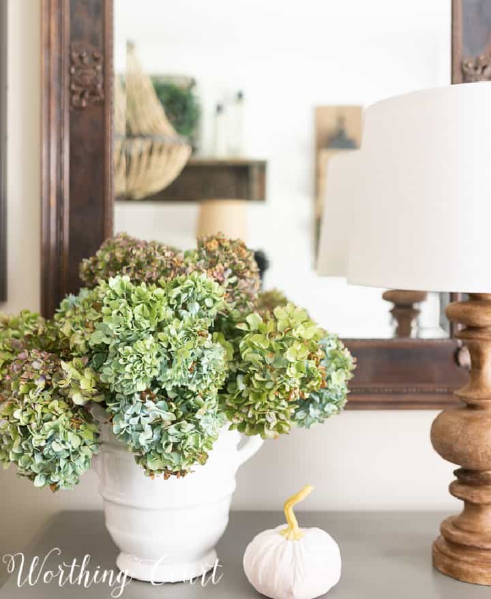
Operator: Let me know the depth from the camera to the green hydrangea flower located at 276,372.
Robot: Around 4.0 feet
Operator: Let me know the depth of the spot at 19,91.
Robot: Around 5.3 feet
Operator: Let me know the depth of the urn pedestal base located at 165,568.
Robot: Around 4.4 feet
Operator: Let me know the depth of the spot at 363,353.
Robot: Around 5.3 feet
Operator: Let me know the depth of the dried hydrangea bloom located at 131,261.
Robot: Around 4.3 feet
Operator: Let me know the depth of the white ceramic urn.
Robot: Around 4.2 feet
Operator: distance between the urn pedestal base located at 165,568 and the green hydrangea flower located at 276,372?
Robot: Around 1.1 feet
